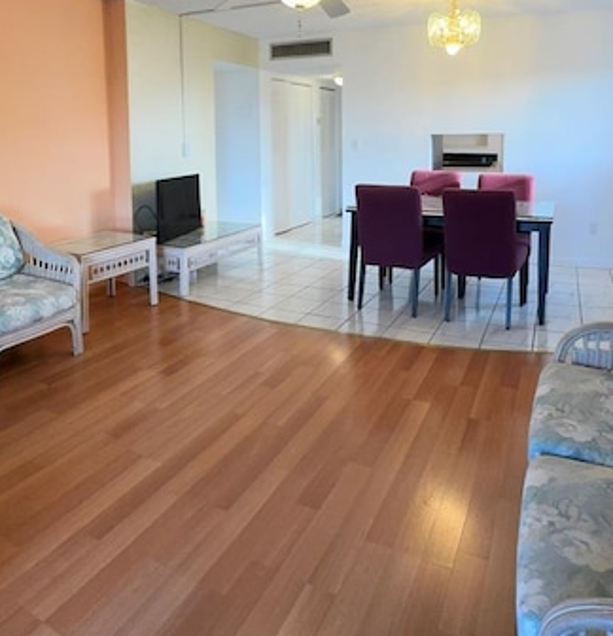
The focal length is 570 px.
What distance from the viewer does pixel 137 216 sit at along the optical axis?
16.0ft

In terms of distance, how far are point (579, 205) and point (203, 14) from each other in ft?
13.4

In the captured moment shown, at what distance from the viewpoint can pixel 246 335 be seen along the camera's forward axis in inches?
157

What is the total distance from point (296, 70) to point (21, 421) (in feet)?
17.0

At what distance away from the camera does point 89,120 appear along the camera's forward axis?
175 inches

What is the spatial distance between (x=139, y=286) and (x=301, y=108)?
12.4 feet

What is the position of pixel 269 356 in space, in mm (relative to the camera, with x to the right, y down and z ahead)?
(-253, 201, 3650)

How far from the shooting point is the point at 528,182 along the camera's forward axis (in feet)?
16.7

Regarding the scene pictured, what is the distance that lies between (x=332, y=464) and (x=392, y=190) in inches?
87.4

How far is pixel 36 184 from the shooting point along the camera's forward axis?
4.11m

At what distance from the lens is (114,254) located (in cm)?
424

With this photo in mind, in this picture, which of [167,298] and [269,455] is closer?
[269,455]

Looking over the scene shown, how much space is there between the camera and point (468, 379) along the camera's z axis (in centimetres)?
342

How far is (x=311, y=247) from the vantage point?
260 inches

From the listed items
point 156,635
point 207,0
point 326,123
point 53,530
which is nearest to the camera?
point 156,635

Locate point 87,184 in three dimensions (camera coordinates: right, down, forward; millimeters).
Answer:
(-1879, -1147, 4564)

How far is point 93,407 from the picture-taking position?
2.98m

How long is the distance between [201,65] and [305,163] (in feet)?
8.75

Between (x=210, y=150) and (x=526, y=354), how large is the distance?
358 cm

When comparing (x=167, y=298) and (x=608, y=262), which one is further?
(x=608, y=262)

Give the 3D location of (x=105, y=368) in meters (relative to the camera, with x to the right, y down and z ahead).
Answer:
(-1.23, 0.27, 3.45)

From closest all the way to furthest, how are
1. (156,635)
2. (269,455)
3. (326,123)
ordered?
1. (156,635)
2. (269,455)
3. (326,123)

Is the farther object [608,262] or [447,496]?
[608,262]
